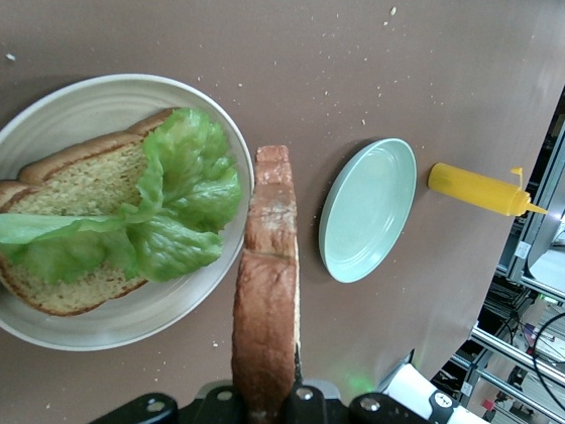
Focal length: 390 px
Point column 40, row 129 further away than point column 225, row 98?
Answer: no
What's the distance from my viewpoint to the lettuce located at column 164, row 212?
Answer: around 0.296 metres
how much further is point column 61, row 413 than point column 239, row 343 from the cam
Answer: around 0.204 metres
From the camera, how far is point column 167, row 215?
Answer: around 0.299 metres
